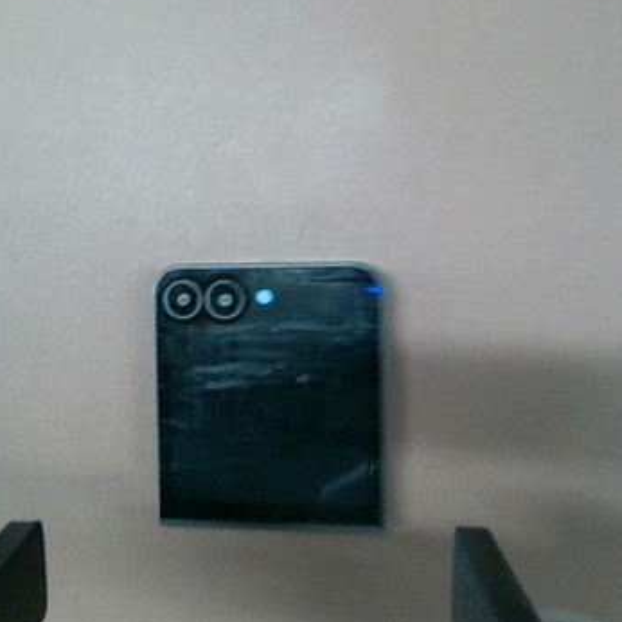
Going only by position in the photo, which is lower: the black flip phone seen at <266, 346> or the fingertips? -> The fingertips
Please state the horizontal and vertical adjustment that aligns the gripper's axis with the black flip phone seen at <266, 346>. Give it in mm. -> 1 millimetre to the right, 36 millimetres up
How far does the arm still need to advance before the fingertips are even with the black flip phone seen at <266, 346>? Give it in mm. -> Approx. 60 millimetres
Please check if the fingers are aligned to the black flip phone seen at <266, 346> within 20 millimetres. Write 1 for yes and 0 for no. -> 0
